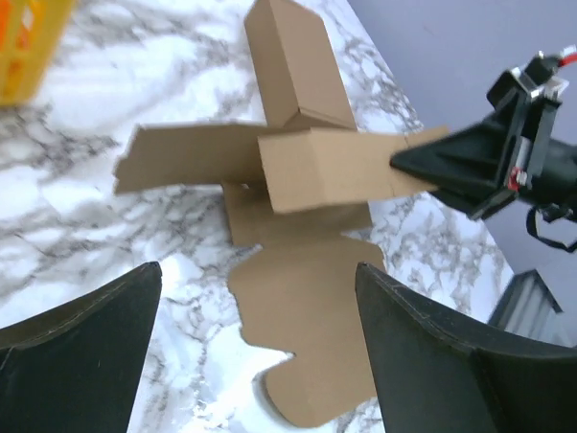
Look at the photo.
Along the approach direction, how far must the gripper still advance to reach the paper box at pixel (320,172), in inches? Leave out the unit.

4.8

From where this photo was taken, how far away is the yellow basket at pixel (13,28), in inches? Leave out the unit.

7.7

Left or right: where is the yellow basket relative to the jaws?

left

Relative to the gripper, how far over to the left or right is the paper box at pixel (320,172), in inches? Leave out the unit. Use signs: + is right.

+1.6

